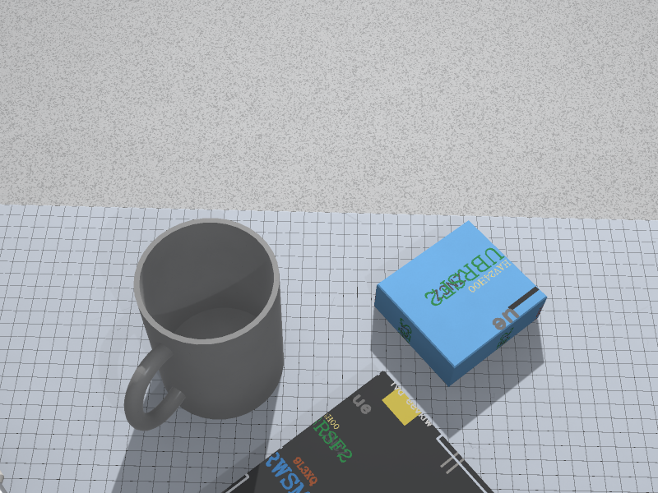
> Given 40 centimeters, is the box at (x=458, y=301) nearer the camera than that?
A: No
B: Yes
A
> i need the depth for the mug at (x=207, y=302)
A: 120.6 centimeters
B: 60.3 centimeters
B
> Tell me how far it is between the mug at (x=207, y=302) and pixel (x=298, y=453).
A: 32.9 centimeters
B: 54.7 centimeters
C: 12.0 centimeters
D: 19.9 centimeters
C
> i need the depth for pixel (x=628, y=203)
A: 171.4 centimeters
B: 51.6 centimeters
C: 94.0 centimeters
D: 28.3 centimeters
A
